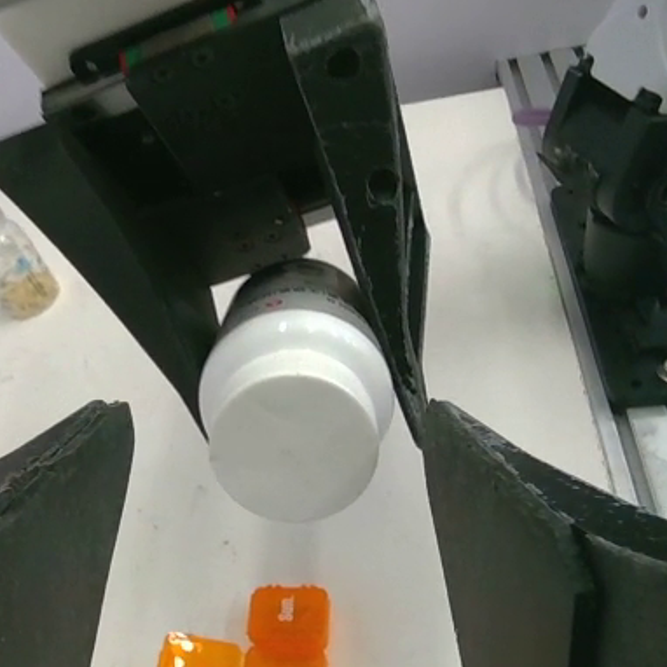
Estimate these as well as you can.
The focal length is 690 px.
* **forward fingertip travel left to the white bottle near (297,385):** 0.6 cm
